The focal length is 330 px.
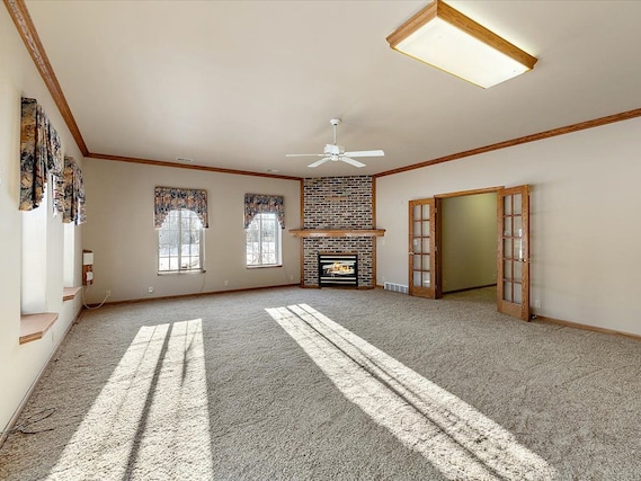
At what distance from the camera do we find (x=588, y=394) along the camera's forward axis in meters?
2.57

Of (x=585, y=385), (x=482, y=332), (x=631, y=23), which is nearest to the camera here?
(x=631, y=23)

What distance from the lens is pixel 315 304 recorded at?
6.08 meters

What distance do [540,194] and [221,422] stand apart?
5.18 metres

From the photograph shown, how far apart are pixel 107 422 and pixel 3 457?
1.67 ft

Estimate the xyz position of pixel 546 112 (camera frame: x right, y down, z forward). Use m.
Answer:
(2.81, -1.59, 3.96)

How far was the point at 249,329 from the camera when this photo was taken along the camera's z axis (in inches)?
177

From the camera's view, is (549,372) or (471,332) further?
(471,332)

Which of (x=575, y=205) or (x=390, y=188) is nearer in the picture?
(x=575, y=205)

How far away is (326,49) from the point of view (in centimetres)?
266

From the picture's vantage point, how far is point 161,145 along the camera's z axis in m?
5.47

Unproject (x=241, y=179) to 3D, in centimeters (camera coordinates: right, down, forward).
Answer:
(-180, -139, 751)

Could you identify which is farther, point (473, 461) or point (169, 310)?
point (169, 310)

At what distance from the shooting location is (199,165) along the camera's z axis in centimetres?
683

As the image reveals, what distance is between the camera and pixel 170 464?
187cm

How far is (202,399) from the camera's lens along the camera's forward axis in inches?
103

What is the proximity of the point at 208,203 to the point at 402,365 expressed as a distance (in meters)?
5.45

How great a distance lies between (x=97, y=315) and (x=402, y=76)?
560 cm

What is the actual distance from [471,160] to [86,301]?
7.34 m

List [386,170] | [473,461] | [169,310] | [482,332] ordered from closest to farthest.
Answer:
[473,461]
[482,332]
[169,310]
[386,170]

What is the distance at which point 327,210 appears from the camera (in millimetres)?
8116

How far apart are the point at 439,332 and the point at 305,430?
2.69 m

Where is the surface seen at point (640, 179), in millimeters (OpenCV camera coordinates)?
(3937, -748, 3886)
